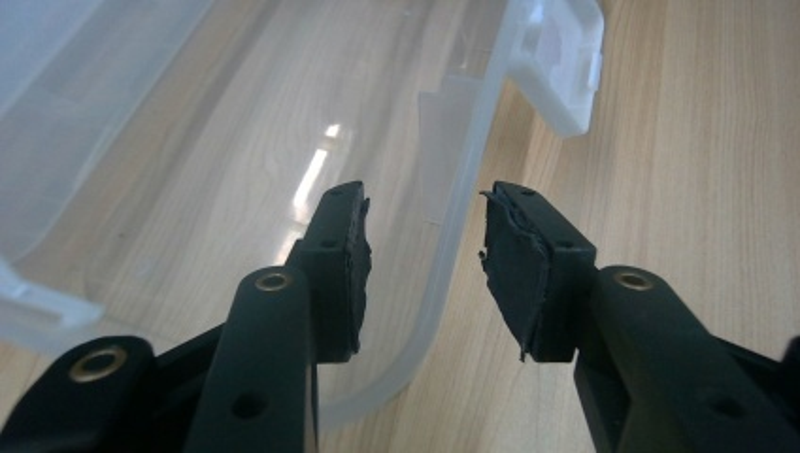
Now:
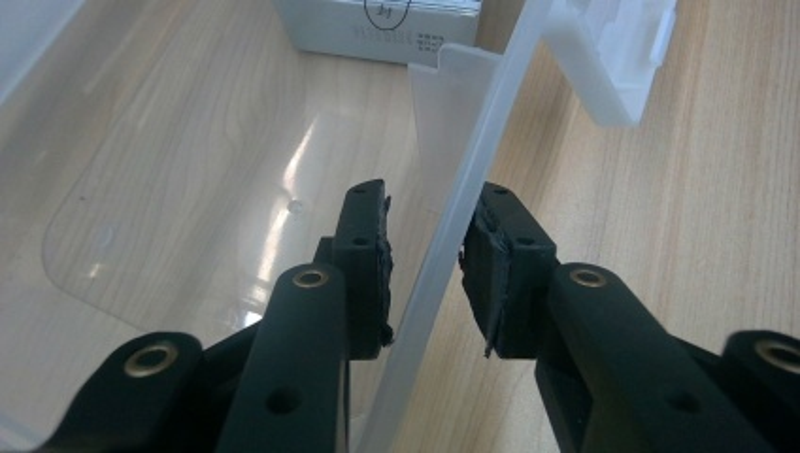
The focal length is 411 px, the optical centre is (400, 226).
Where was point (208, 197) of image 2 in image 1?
[247, 219]
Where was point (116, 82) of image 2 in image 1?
[169, 123]
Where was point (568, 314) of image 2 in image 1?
on the gripper
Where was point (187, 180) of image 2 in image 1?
[229, 204]
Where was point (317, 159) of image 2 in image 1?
hidden
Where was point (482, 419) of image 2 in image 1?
[486, 409]
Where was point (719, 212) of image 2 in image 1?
[679, 235]
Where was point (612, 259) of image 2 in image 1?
hidden
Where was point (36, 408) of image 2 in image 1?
hidden
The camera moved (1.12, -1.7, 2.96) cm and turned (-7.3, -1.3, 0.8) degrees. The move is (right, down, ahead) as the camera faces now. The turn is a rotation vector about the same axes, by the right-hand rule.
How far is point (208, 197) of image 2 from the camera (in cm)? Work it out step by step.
Match in image 1: (247, 219)
Lens distortion: small
Corrected for the turn = (247, 219) rotated by (7.3, 1.3, -0.8) degrees = (256, 169)
Shift in x = 256 - 208 = 48 px
Pixels from centre = 256 - 400 = -144 px
Depth = (focal length × move right - pixels from centre × move ahead) / shift = (411 × 1.12 - (-144) × 2.96) / 48 = (460.32 - (-426.24)) / 48 = 886.56 / 48 = 18.5 cm
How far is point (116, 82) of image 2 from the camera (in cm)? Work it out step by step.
Match in image 1: (169, 123)
Lens distortion: small
Corrected for the turn = (169, 123) rotated by (7.3, 1.3, -0.8) degrees = (170, 70)
Shift in x = 170 - 116 = 54 px
Pixels from centre = 170 - 400 = -230 px
Depth = (focal length × move right - pixels from centre × move ahead) / shift = (411 × 1.12 - (-230) × 2.96) / 54 = (460.32 - (-680.8)) / 54 = 1141.12 / 54 = 21.1 cm
